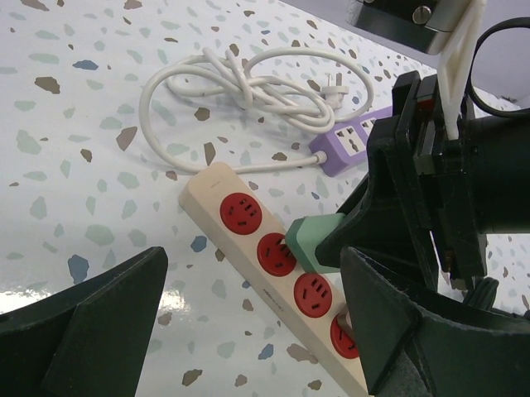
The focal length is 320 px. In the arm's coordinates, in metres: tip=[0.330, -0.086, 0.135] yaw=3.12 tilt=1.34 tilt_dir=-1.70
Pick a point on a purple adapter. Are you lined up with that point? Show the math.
Purple adapter: pixel (348, 145)
Spot straight below the gripper: (189, 300)
Error right in the picture ~ 0.150 m
Error up in the picture ~ 0.174 m
Picture right, in the arm's axes = (cos(yaw), sin(yaw)) = (cos(3.12), sin(3.12)) = (-1.000, 0.022)
Picture up, in the arm's axes = (-sin(yaw), cos(yaw)) = (-0.022, -1.000)
Move = error right * picture right + error up * picture up = 0.150 * (-1.000, 0.022) + 0.174 * (-0.022, -1.000) = (-0.154, -0.171) m
Target = tip + move = (0.330, -0.086) + (-0.154, -0.171) = (0.176, -0.257) m
Distance to move = sqrt((-0.154)**2 + (-0.171)**2) = 0.230 m
Lined up (within 0.02 m)? 0.230 >= 0.02, so no
